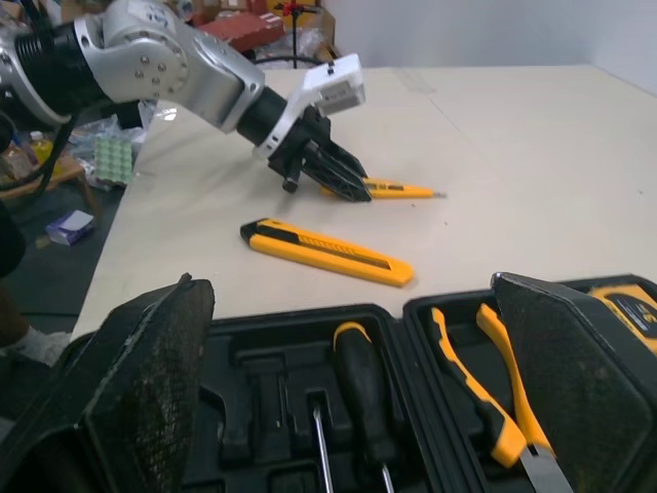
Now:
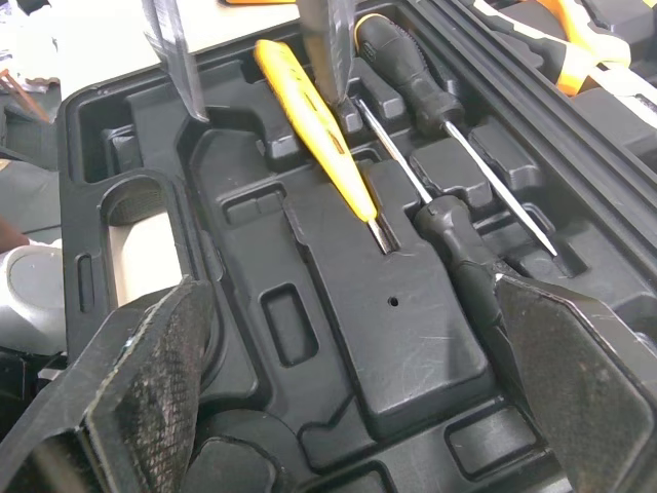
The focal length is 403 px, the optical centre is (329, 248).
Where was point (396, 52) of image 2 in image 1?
[360, 377]
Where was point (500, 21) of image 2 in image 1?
[456, 368]
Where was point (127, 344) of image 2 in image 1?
on the gripper
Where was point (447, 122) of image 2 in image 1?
[383, 470]
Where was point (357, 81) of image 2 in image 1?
[322, 392]
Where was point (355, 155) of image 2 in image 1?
[300, 466]
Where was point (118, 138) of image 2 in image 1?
hidden
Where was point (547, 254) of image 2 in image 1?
out of view
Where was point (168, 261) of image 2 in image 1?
out of view
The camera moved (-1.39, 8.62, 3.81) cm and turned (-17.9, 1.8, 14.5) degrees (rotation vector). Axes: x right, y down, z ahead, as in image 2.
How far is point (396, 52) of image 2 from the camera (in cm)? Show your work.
Same point in image 1: (360, 377)
Lens distortion: small
Corrected for the turn = (360, 377) rotated by (17.9, -1.8, -14.5) degrees = (361, 238)
Shift in y = 238 - 52 = 186 px
Pixels from centre = 238 - 248 = -10 px
Depth = (focal length · move down - pixels from centre · move ahead) / shift = (403 · 8.62 - (-10) · 3.81) / 186 = (3473.86 - (-38.1)) / 186 = 3511.96 / 186 = 18.9 cm
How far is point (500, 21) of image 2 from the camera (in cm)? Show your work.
Same point in image 1: (456, 368)
Lens distortion: small
Corrected for the turn = (456, 368) rotated by (17.9, -1.8, -14.5) degrees = (448, 207)
Shift in y = 207 - 21 = 186 px
Pixels from centre = 207 - 248 = -41 px
Depth = (focal length · move down - pixels from centre · move ahead) / shift = (403 · 8.62 - (-41) · 3.81) / 186 = (3473.86 - (-156.21)) / 186 = 3630.07 / 186 = 19.5 cm
